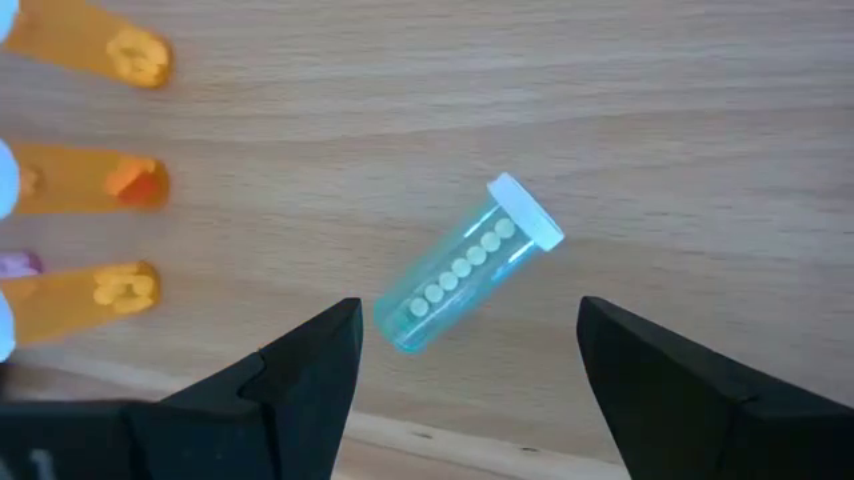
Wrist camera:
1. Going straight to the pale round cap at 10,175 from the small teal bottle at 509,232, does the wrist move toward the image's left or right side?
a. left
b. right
a
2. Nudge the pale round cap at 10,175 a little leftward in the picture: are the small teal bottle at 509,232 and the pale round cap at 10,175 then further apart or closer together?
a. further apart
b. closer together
a
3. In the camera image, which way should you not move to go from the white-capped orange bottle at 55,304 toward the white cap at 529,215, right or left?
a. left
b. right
a
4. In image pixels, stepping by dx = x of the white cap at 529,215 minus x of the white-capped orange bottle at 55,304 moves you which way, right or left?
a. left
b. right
b
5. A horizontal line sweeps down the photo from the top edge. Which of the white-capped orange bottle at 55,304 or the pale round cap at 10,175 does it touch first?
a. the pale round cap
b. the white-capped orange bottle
a
